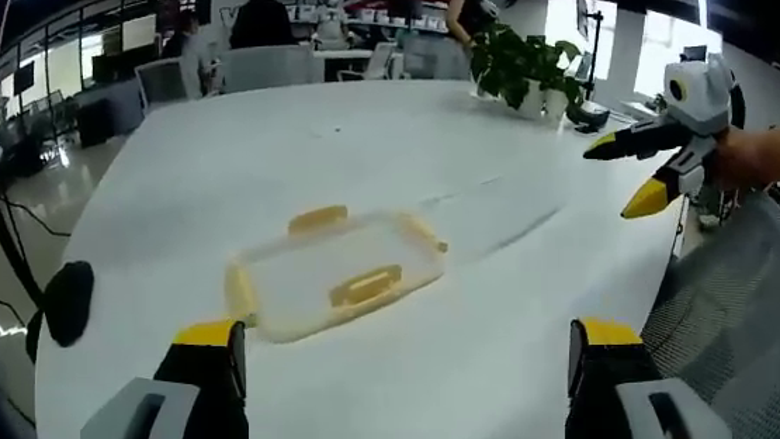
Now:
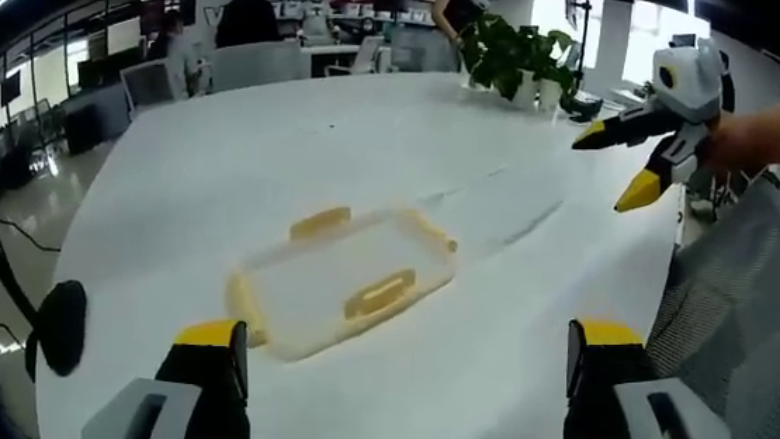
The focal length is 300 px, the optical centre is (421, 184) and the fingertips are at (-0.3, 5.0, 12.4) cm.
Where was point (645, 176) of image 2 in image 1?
[652, 185]
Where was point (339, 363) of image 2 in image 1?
[328, 348]
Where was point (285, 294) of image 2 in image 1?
[280, 284]
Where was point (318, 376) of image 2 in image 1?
[307, 359]
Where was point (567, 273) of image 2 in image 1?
[558, 278]
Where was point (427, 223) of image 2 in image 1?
[420, 225]
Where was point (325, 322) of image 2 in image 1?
[316, 310]
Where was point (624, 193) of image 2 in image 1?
[630, 201]
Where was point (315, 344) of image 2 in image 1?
[305, 328]
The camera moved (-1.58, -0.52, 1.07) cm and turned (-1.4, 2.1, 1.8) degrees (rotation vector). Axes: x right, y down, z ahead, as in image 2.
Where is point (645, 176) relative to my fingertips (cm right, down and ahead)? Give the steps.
Same point in image 1: (652, 185)
Lens distortion: too large to triangulate
Depth ≈ 21.7 cm
Right of the camera ≈ 20.6 cm
Down from the camera ≈ -0.7 cm
From the fingertips = (right, down, depth) - fingertips = (20.6, -0.7, 21.7) - (-0.3, 5.0, 12.4) = (20.9, -5.7, 9.3) cm
Is that point where the fingertips would close? no
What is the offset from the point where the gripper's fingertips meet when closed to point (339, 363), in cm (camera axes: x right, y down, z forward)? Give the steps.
Same point in image 1: (328, 348)
Lens distortion: noticeable, but triangulation still works here
With the camera's turn undone = (328, 348) rotated by (1.4, -2.1, -1.8) degrees = (322, 343)
Parallax in y = 343 - 363 = -20 px
Pixels from centre = 343 - 184 = 159 px
Depth = (focal length * move down - pixels from centre * move ahead) / parallax = (300 * (-0.52) - 159 * 1.07) / (-20) = (-156 - 170.13) / (-20) = -326.13 / (-20) = 16.3 cm
Right of the camera ≈ -5.3 cm
Down from the camera ≈ 11.6 cm
From the fingertips = (right, down, depth) - fingertips = (-5.3, 11.6, 16.3) - (-0.3, 5.0, 12.4) = (-5.0, 6.6, 3.9) cm
Is that point where the fingertips would close? no
